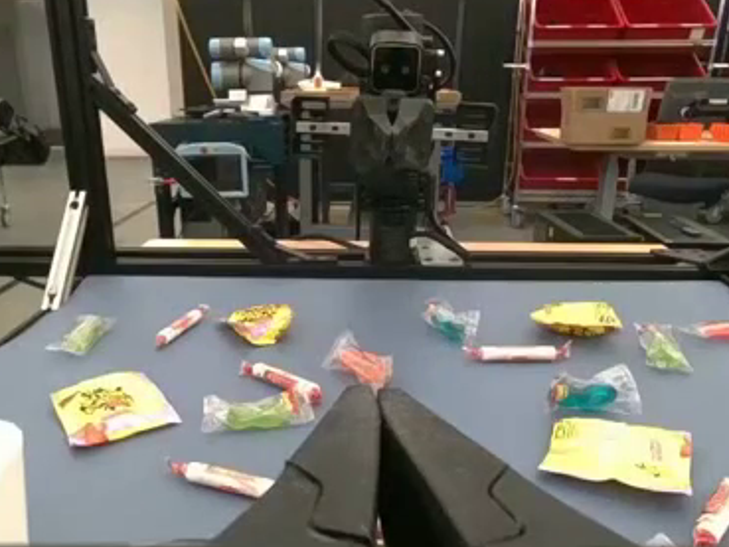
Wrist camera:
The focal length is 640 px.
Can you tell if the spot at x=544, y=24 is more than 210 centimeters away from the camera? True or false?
true
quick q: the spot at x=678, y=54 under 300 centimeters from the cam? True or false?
false
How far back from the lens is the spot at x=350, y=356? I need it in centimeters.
52.6
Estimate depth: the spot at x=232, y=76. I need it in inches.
105.9
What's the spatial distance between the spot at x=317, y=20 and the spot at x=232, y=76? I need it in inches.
81.5
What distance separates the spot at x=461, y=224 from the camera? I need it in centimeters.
436.4
